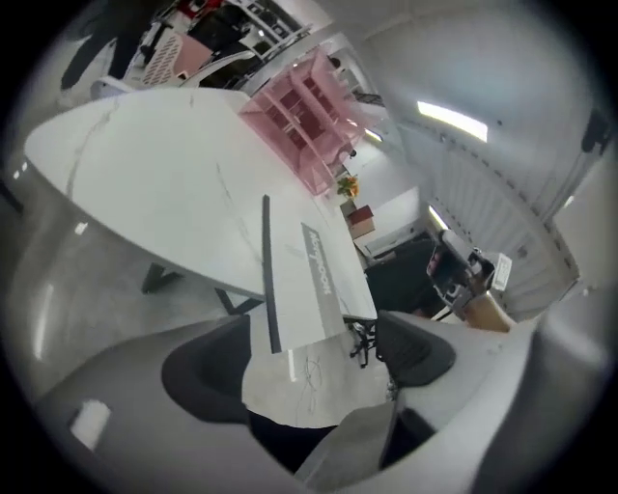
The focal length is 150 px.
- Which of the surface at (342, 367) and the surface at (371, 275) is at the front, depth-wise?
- the surface at (371, 275)
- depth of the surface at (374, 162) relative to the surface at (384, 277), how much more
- about 118.4 inches
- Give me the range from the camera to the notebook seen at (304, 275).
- about 7.8 inches
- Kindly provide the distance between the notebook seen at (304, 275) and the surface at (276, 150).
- about 13.2 inches
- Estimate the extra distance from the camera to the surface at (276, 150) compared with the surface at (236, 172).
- about 6.5 inches
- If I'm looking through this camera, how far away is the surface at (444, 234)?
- about 8.3 inches
